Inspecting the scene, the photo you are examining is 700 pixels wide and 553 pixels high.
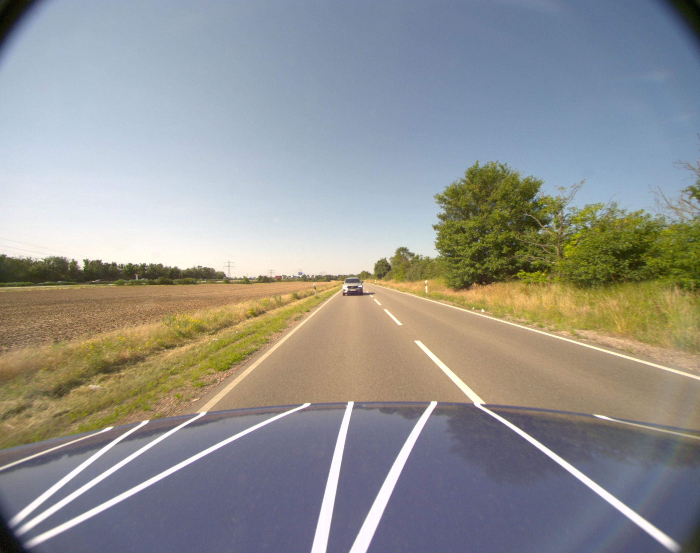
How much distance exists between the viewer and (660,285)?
713 cm

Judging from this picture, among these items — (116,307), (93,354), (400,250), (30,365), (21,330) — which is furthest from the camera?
(400,250)

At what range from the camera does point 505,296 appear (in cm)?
1176

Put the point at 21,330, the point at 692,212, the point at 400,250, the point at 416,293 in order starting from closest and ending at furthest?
the point at 692,212 < the point at 21,330 < the point at 416,293 < the point at 400,250

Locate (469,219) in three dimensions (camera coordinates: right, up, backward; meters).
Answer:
(8.29, 4.18, -17.26)

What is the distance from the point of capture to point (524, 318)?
879cm

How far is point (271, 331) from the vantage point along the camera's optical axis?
26.5 feet

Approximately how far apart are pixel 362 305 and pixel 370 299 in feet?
14.7

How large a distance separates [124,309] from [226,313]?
10.6 meters

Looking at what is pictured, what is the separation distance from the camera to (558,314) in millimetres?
7818

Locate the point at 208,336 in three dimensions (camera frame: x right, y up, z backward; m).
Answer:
(-4.39, -1.74, -7.55)

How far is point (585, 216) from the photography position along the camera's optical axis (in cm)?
1147

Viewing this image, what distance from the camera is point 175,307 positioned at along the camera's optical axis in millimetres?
17903

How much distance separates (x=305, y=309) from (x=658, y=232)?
48.1 feet

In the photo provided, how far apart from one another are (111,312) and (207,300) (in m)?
7.97

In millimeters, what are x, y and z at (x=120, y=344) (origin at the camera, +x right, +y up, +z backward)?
(-5329, -1517, -5682)

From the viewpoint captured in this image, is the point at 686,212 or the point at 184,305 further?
the point at 184,305

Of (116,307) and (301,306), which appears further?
(116,307)

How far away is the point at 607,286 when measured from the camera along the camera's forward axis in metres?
9.19

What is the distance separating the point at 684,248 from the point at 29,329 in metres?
22.2

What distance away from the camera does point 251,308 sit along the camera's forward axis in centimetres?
1275

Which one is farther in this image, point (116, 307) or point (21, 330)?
point (116, 307)

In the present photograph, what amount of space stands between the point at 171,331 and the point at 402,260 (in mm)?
39787
